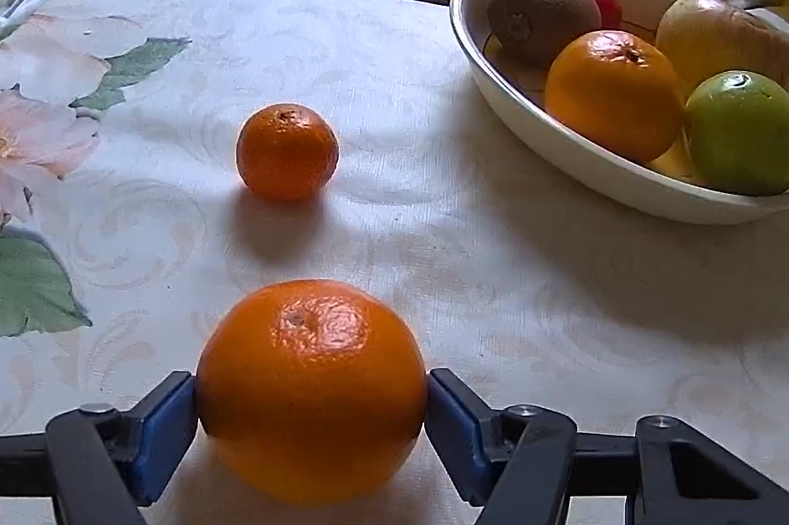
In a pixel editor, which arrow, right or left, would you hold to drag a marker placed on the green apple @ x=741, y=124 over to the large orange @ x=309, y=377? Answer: left
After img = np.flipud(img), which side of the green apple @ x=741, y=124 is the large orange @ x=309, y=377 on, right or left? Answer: left
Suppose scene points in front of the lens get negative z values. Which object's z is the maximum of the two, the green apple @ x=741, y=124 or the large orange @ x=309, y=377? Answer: the large orange
